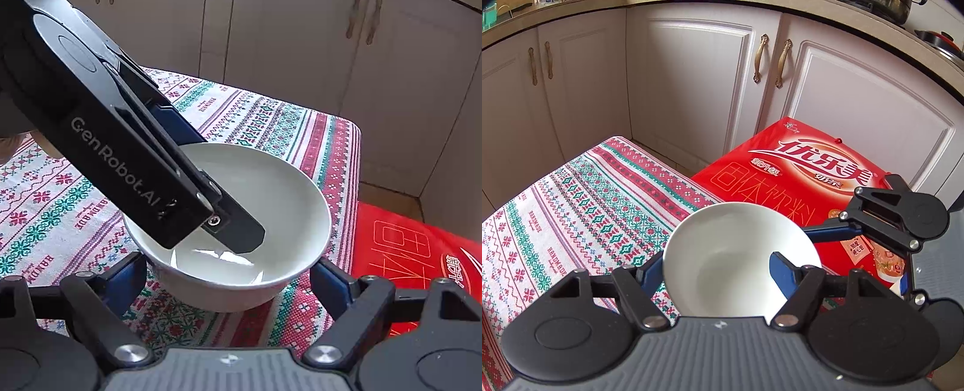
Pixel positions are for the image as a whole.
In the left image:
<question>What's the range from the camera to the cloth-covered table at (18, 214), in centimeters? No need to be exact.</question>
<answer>21</answer>
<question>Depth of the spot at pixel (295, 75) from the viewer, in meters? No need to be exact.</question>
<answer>0.93</answer>
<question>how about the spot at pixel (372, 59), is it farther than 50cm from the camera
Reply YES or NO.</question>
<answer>YES</answer>
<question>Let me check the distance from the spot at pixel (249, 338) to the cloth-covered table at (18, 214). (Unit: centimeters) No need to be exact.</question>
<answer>19</answer>
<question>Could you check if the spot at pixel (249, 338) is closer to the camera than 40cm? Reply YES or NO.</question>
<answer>YES</answer>
